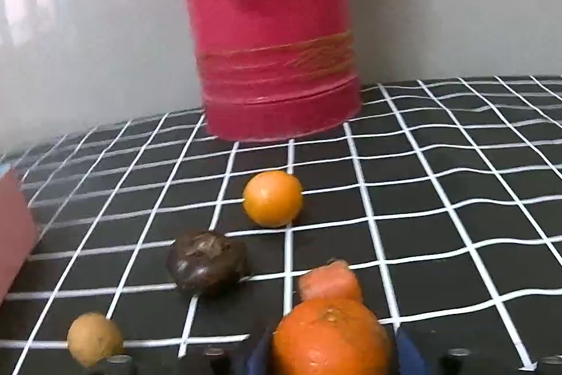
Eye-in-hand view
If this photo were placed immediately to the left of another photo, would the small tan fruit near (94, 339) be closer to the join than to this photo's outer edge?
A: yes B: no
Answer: B: no
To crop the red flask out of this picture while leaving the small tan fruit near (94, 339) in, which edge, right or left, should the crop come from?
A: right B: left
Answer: A: right
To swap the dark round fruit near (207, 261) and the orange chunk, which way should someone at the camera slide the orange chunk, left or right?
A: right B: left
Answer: B: left
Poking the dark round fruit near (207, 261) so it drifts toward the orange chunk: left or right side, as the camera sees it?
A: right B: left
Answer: B: left
